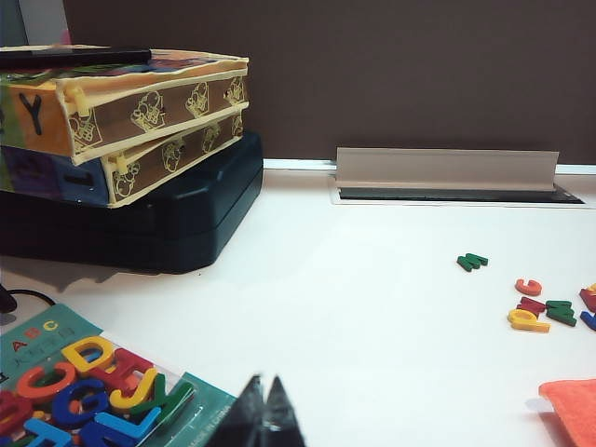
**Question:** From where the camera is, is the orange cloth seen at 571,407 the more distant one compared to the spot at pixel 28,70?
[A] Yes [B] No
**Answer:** B

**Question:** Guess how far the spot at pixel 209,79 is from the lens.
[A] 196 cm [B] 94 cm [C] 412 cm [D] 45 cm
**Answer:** D

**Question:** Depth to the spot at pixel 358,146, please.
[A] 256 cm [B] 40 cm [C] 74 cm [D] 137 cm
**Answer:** C

